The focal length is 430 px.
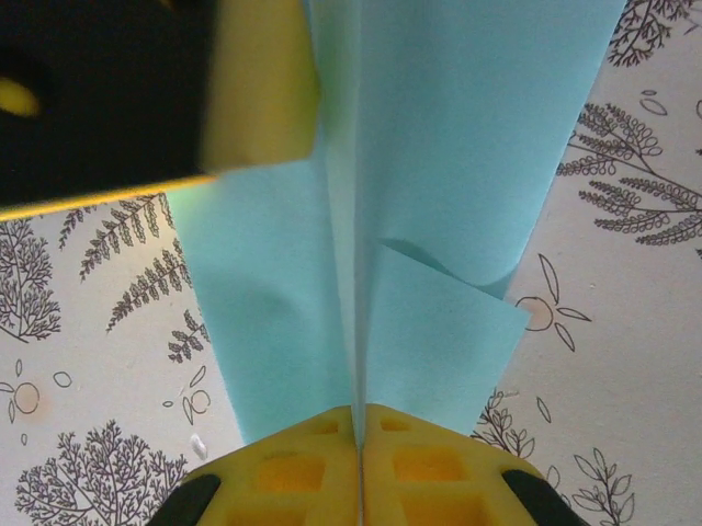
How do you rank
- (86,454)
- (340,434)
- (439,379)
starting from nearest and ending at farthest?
(340,434) → (439,379) → (86,454)

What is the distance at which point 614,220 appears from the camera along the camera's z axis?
0.096 metres

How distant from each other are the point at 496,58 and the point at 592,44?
2.2 cm

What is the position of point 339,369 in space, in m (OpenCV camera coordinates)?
(-0.004, 0.026, 0.105)

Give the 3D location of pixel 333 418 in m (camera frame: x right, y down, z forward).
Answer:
(-0.004, 0.030, 0.083)

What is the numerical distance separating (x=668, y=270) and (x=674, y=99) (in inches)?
1.52

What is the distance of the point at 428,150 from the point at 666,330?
6.6cm

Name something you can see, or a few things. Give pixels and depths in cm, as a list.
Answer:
- paper (438, 164): 10.2 cm

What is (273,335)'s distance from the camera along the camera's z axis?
0.109 m

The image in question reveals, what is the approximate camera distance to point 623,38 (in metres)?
0.099

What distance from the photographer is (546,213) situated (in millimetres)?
99

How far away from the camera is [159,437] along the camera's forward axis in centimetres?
11.6

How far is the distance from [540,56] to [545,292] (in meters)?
0.055

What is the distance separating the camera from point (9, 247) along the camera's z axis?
133 mm

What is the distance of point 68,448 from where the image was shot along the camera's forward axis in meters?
0.122

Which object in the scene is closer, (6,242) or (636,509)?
(636,509)

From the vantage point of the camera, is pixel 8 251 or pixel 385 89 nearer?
pixel 385 89

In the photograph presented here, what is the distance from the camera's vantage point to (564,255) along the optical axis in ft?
0.320
